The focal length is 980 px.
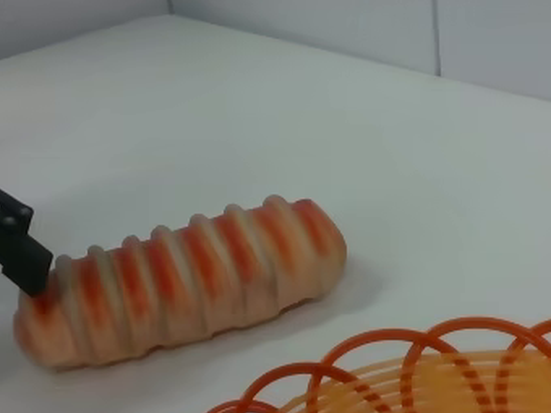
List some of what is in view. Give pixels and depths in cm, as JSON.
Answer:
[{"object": "bread", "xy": [183, 282], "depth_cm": 41.2}]

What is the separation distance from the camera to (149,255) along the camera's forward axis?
1.383 feet

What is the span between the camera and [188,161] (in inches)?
25.10

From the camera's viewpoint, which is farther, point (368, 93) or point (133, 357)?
point (368, 93)

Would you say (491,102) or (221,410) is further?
(491,102)

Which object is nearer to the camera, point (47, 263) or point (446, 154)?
point (47, 263)

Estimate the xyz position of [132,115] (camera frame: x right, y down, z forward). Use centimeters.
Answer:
(-10.8, -6.8, 74.1)

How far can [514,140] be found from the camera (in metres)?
0.588

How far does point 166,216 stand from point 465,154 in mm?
180

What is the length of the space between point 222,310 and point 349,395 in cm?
10.2

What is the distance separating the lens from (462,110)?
647 mm

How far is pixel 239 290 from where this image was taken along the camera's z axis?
41.6cm

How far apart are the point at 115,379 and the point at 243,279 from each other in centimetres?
6.8

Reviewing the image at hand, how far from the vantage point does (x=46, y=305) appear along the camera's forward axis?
405mm

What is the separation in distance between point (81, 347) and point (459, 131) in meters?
0.305

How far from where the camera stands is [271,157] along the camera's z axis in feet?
2.041

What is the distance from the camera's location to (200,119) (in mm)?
713

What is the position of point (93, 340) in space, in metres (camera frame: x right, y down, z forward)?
(-0.075, 0.055, 0.405)
